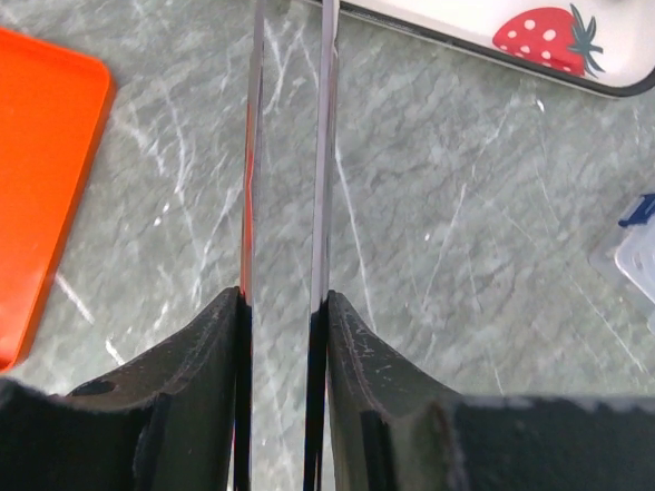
Q: Give the depth of the spot at column 490, row 268 relative to the camera.
A: about 34.0 centimeters
Q: Any idea how far the spot at column 17, row 303 is from the spot at column 78, row 176?
A: about 8.8 centimeters
Q: Find the depth of the spot at column 44, row 353.
A: about 29.0 centimeters
Q: I'd like to know which is nearer the camera: the spot at column 176, row 12 or the spot at column 621, row 156.
A: the spot at column 176, row 12
Q: Tell me how far into the scene the spot at column 286, row 118 sits, measured from the camera.
A: about 32.1 centimeters
